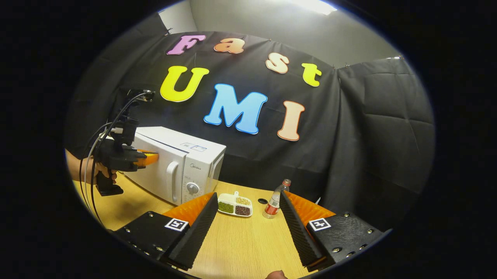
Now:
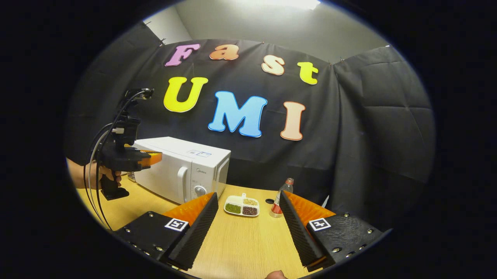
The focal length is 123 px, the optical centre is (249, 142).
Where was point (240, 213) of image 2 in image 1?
[233, 212]
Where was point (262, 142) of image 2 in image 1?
[258, 139]
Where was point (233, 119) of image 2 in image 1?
[230, 113]
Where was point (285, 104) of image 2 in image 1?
[285, 103]
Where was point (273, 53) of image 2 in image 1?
[279, 51]
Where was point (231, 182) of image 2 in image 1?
[223, 179]
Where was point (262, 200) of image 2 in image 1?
[254, 200]
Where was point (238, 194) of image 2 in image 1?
[230, 192]
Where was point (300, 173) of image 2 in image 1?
[293, 174]
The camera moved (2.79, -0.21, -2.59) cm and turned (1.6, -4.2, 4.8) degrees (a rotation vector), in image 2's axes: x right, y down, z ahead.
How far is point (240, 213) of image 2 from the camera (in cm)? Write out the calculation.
In image 1: (233, 212)
Lens distortion: too large to triangulate
Depth ≈ 40.4 cm
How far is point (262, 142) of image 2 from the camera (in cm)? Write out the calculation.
In image 1: (258, 139)
Lens distortion: small
Without the rotation = (258, 139) rotated by (-1.6, 4.2, -4.8) degrees = (267, 141)
Shift in x = 267 - 262 = 5 px, too small to triangulate
Depth ≈ 78.0 cm
